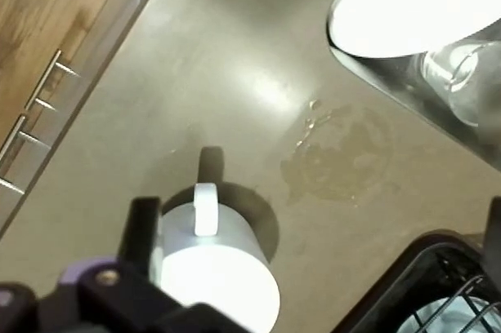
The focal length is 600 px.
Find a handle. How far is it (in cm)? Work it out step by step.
Pixel: (206, 193)
Edges: (206, 183), (206, 236)
Span in the image = 236 - 183 = 53 px
Actual span ~ 3.3 cm
Depth = focal length * actual span / span in the image = 600 * 3.3 / 53 = 37.4 cm
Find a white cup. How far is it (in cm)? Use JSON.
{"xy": [209, 269], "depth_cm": 35.8}
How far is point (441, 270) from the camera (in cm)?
44.4
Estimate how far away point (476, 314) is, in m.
0.416
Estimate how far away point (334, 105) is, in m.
0.394
